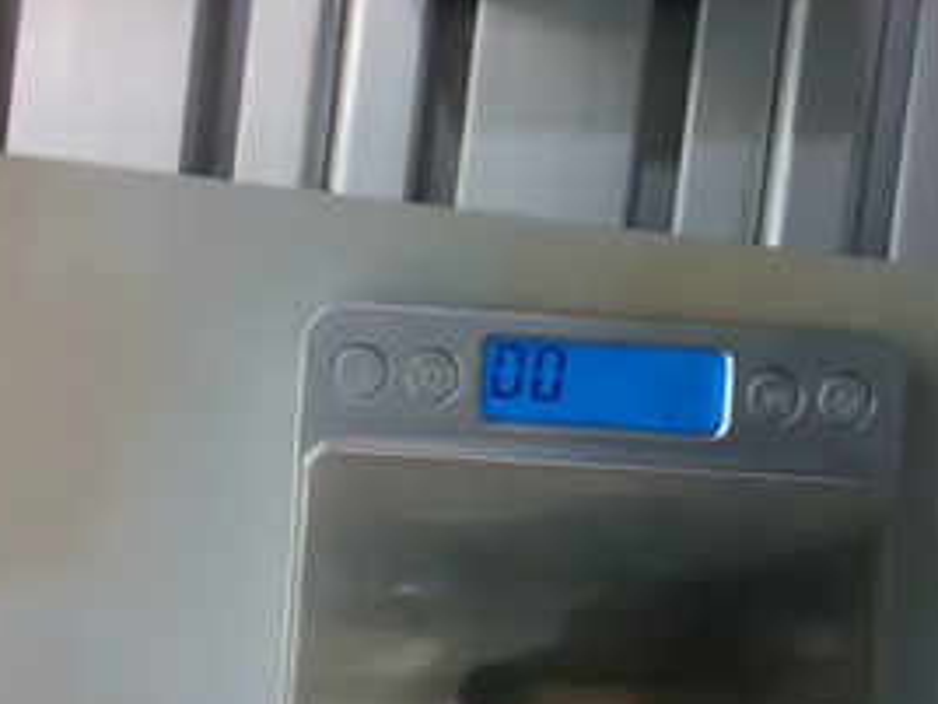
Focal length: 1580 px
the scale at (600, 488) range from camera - 26.8 centimeters
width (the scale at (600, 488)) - 6.4 centimeters
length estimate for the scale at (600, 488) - 9.9 centimeters
